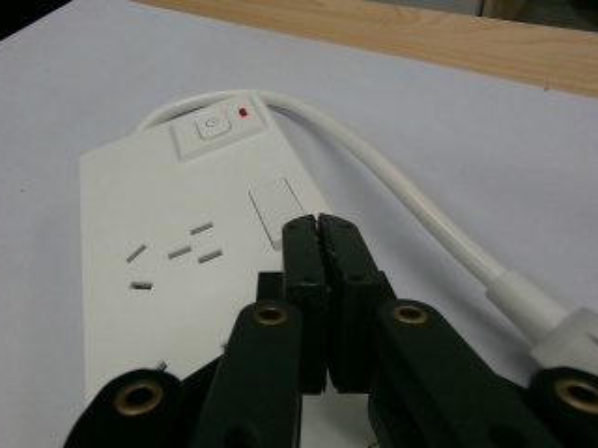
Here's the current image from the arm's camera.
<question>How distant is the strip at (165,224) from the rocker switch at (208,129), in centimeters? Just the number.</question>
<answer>4.8</answer>
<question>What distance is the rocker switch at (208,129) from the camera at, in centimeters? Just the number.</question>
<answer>16.6</answer>
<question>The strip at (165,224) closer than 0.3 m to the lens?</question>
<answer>yes</answer>
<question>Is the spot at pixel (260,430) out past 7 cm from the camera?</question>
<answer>no</answer>
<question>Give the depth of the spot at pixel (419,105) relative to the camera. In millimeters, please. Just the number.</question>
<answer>198</answer>
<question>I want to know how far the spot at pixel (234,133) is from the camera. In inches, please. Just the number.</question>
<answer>6.4</answer>
